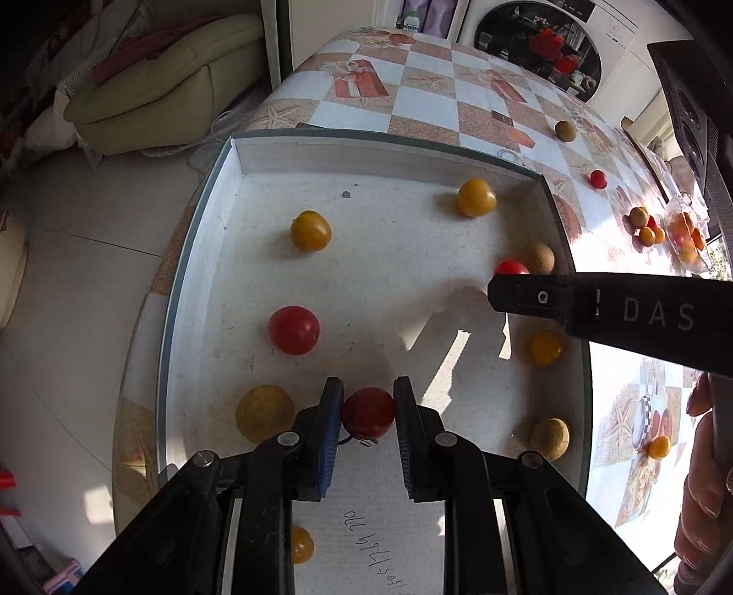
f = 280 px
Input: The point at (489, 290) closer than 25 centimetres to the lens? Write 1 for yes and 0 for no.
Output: 1
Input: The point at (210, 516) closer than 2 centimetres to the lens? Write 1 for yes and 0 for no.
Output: 0
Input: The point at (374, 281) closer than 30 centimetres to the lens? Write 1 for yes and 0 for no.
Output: 1
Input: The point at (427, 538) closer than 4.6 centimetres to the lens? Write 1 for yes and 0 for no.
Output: 0
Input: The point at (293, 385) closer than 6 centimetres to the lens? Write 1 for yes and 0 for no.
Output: 0
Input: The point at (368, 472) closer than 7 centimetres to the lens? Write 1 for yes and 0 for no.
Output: 0
